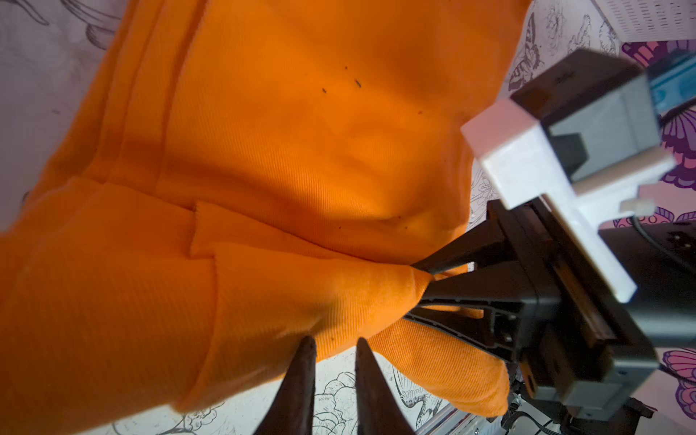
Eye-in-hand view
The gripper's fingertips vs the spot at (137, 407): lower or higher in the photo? higher
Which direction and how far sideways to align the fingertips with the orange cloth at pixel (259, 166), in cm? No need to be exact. 4 to the left
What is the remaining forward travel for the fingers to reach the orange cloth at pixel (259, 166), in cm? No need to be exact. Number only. 5
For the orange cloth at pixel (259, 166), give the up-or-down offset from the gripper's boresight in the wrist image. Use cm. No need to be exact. 5 up
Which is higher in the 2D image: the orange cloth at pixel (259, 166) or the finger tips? the orange cloth at pixel (259, 166)
